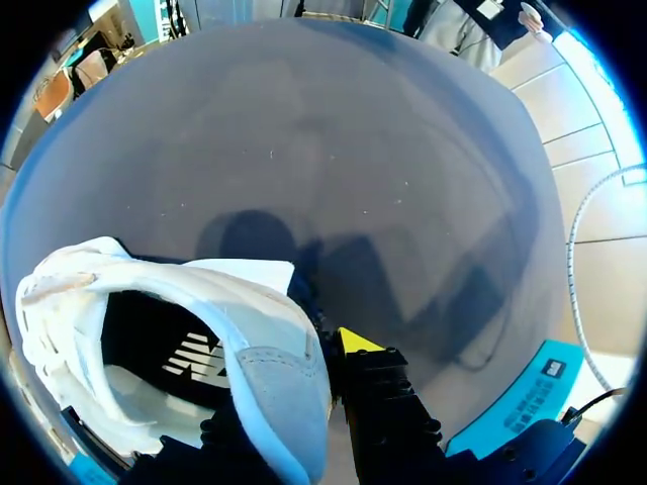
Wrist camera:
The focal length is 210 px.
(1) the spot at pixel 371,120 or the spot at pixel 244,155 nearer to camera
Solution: spot at pixel 244,155
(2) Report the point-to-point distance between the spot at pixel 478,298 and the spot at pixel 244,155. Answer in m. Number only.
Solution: 0.266
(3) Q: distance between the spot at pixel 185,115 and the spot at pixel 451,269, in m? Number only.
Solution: 0.282
